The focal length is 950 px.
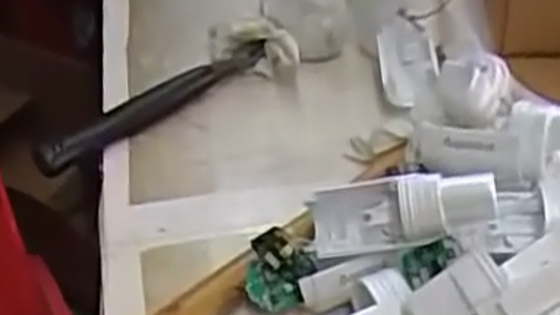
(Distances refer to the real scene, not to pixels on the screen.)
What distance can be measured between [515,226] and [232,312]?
0.145m

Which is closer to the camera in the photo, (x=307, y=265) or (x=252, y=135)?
(x=307, y=265)

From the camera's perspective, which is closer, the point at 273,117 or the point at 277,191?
the point at 277,191

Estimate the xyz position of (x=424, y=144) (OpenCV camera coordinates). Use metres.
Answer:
(0.077, -0.007, 0.505)

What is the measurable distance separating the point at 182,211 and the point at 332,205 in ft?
0.333

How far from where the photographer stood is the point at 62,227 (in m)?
1.300

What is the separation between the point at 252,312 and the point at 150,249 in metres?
0.076

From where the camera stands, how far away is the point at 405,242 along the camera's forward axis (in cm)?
44.5

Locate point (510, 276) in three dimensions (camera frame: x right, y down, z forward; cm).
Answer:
(10.4, 5.4, 42.7)

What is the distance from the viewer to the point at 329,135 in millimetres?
575

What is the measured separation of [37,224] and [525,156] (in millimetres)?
958

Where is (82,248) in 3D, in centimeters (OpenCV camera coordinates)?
(-27.6, 12.7, 131.7)

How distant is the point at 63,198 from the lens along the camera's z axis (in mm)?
1556

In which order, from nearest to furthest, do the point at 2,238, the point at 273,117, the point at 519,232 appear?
the point at 519,232
the point at 273,117
the point at 2,238

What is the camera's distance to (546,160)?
0.478 m

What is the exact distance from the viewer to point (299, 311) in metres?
0.465

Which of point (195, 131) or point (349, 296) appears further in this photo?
point (195, 131)

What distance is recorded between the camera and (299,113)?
23.65 inches

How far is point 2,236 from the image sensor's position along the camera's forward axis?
97.4cm

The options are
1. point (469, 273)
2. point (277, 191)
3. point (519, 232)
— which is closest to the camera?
point (469, 273)

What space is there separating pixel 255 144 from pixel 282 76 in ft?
0.238

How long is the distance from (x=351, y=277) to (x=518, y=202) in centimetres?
8.9

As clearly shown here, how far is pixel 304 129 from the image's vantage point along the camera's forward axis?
22.82 inches
